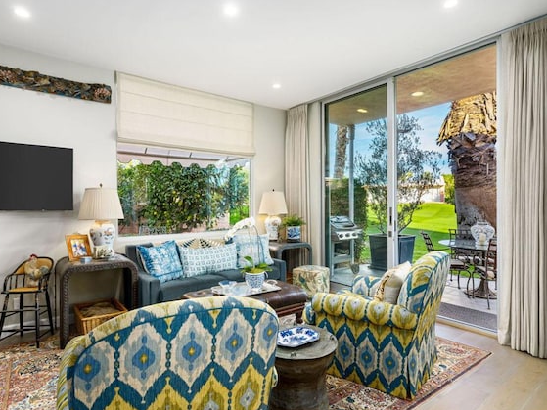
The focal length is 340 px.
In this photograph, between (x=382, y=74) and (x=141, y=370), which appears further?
(x=382, y=74)

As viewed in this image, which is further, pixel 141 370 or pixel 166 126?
pixel 166 126

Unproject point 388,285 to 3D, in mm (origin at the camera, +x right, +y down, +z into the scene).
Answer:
(791, 551, 2349)

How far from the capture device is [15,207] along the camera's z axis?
3.25m

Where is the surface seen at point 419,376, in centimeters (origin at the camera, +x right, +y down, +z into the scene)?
(99, 116, 232)

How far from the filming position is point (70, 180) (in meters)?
3.55

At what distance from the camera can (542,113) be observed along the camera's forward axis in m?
2.90

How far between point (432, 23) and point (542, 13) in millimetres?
843

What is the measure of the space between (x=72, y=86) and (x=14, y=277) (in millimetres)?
2061

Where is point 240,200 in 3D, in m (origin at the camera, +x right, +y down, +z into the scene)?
(-0.52, -0.07, 5.24)

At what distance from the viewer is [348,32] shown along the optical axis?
3109 millimetres

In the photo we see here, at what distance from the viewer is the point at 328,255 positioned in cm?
517

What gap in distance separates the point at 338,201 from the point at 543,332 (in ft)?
8.98

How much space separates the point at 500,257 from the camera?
3.18 m

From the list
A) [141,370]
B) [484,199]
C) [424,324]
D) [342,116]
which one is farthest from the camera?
[342,116]

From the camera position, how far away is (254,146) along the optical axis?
527 centimetres

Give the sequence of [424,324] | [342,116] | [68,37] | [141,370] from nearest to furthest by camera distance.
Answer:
1. [141,370]
2. [424,324]
3. [68,37]
4. [342,116]

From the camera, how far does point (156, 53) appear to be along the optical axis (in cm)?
347

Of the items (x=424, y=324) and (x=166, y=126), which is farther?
(x=166, y=126)

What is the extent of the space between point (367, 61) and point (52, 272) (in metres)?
4.05

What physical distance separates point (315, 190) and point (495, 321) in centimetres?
273

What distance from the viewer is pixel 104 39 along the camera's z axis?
317 centimetres

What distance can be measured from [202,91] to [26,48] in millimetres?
1959
